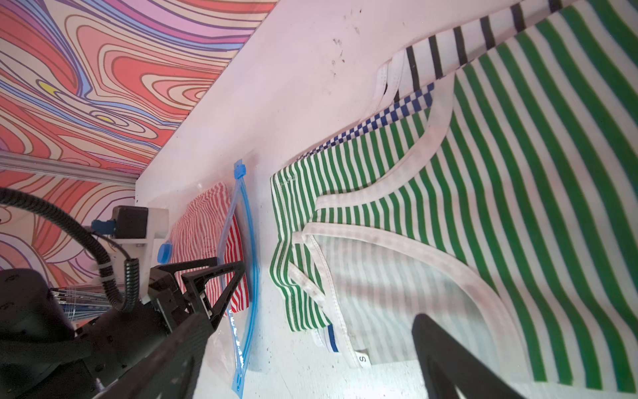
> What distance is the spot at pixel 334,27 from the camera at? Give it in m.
0.296 metres
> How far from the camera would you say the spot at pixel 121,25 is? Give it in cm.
39.3 centimetres
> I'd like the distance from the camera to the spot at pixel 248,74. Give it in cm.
41.7 centimetres
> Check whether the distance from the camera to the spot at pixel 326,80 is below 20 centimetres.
Nope
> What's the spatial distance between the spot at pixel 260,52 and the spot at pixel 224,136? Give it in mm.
159 millimetres
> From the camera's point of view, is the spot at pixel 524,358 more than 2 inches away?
Yep
